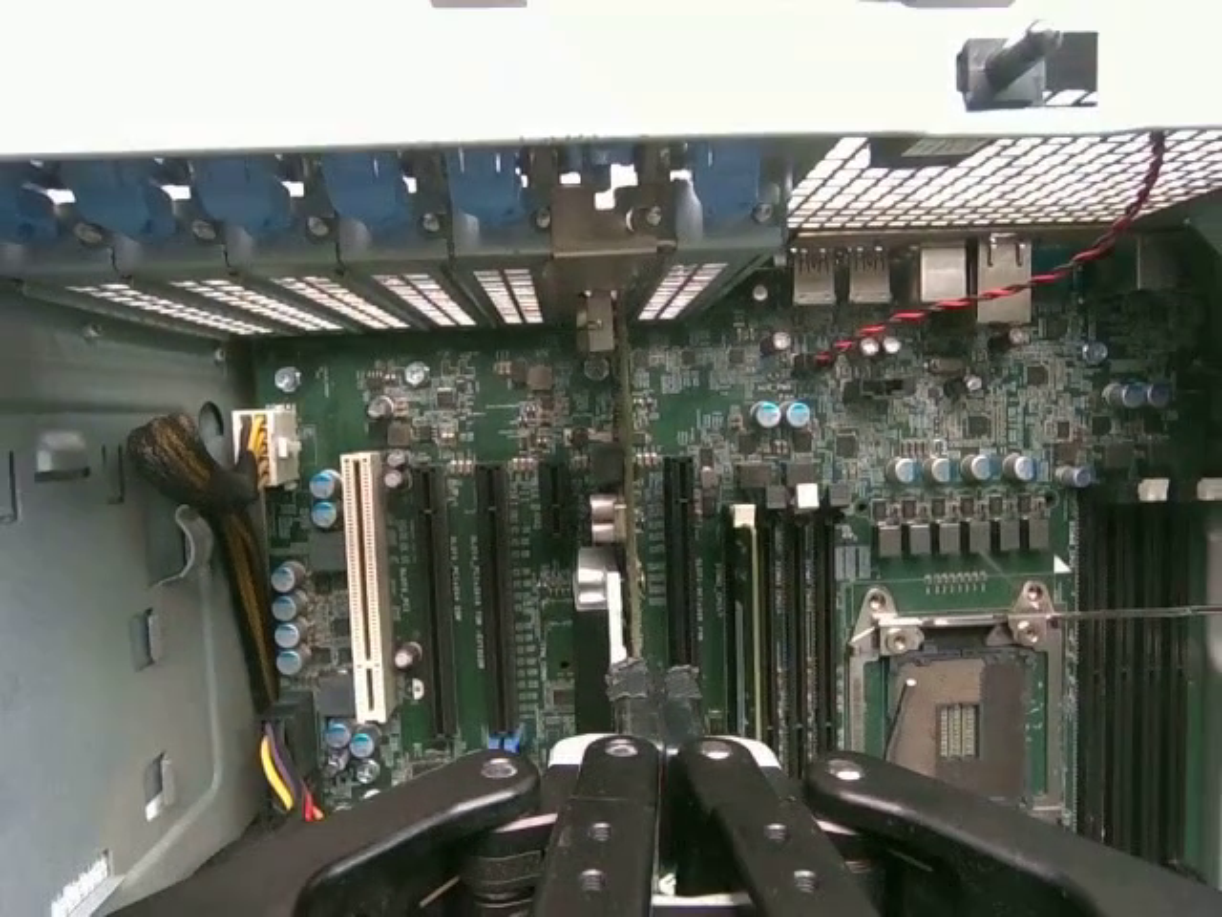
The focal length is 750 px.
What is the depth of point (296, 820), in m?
0.200
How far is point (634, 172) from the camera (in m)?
0.136
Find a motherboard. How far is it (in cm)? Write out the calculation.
Location: (846, 539)
Edge pixels: (269, 534), (1099, 539)
Span in the image = sqrt((1099 - 269)**2 + (539 - 534)**2) = 830 px
Actual span ~ 28.2 cm
Depth = focal length * actual span / span in the image = 750 * 28.2 / 830 = 25.5 cm
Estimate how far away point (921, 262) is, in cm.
22.4
